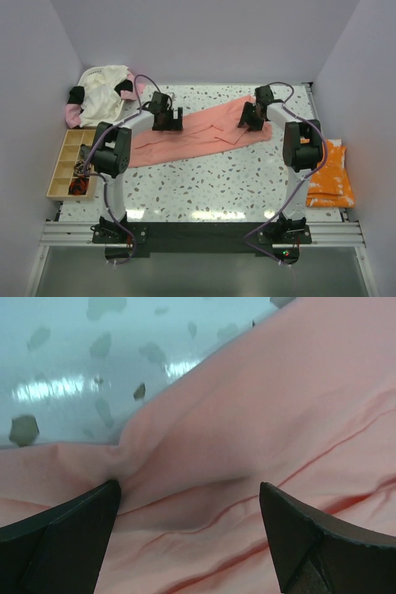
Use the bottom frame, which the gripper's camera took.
Question: does the tool need to go right to center on the pink cloth near column 260, row 408
A: Yes B: No
Answer: A

Question: How much reach is still needed along the approach axis to get level with the pink cloth near column 260, row 408?
A: 104 millimeters B: 58 millimeters C: 18 millimeters D: 32 millimeters
Answer: D

